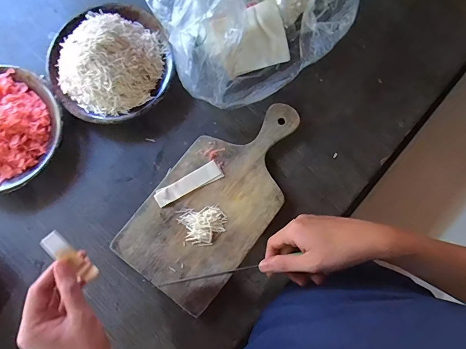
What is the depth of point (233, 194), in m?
0.47
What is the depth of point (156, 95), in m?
0.45
